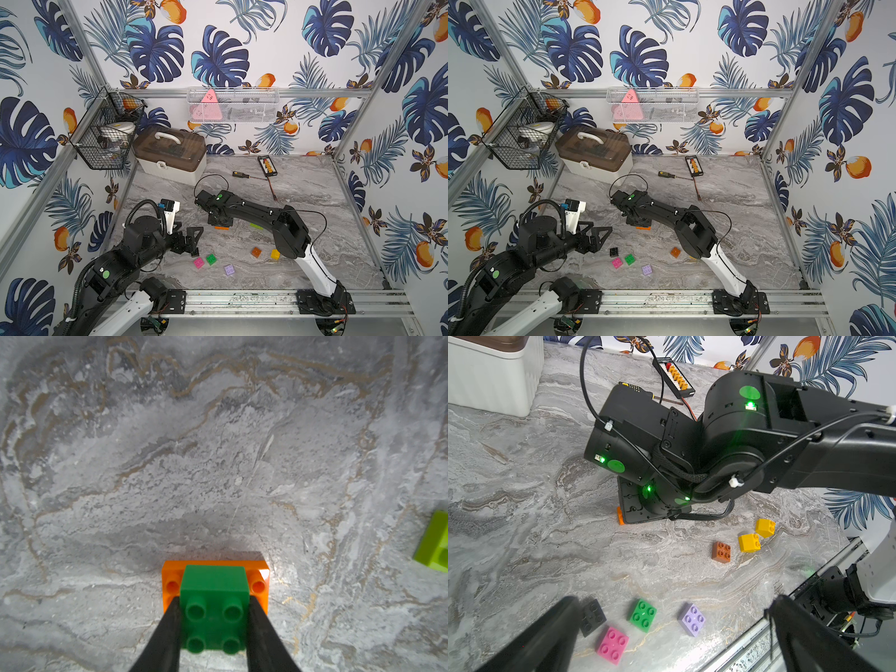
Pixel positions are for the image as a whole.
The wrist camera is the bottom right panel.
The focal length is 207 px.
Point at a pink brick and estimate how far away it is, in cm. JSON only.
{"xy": [612, 645], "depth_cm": 28.0}
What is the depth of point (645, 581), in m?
0.349
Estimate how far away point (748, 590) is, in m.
0.422
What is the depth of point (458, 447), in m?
0.322
